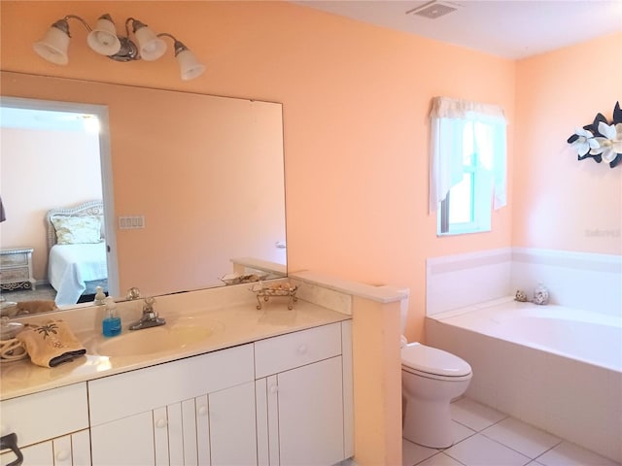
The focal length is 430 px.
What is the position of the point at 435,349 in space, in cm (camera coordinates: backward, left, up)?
(-248, -73, -68)

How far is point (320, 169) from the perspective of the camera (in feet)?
7.99

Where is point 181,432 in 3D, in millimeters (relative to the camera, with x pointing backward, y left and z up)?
(-1524, 465, -715)

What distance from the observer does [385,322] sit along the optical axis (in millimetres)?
1820

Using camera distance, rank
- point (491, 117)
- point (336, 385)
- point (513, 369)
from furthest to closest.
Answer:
point (491, 117) → point (513, 369) → point (336, 385)

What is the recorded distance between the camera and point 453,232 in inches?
127

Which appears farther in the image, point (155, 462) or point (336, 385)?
point (336, 385)

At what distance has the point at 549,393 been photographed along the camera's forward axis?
2.43m

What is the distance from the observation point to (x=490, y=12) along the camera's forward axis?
8.00 ft

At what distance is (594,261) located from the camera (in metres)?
3.03

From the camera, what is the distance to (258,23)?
2152mm

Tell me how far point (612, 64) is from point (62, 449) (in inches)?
143

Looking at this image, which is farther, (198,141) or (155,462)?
(198,141)

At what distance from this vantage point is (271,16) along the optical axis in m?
2.20

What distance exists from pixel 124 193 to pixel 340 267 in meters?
1.27

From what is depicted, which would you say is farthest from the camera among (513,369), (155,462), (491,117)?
(491,117)

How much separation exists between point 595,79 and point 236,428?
3168 millimetres

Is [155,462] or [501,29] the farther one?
[501,29]

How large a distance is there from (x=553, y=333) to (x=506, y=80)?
6.45 feet

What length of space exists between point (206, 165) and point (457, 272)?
2.06m

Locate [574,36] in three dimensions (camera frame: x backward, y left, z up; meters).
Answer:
(-2.86, -1.77, 1.32)

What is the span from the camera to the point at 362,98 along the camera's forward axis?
2.58 m

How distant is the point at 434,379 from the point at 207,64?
1945 mm
